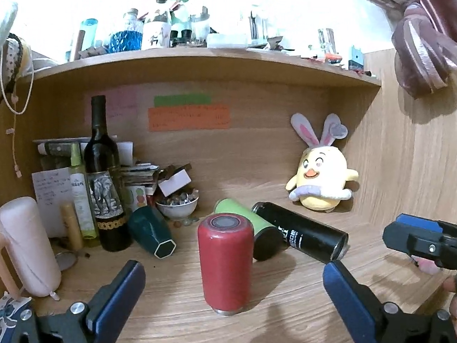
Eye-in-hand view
Question: Say the depth of the bowl. Answer in centimetres. Answer in JSON.
Answer: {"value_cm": 47.6}

Question: Find the black flask and give the pixel. Answer in JSON.
Answer: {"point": [301, 233]}

Question: would the red cup be more than 10 cm across
Answer in JSON.
Answer: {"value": false}

Question: Find a wine bottle and give the pixel. Answer in JSON.
Answer: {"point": [105, 184]}

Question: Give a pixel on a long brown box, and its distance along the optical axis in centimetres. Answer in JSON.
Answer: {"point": null, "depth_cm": null}

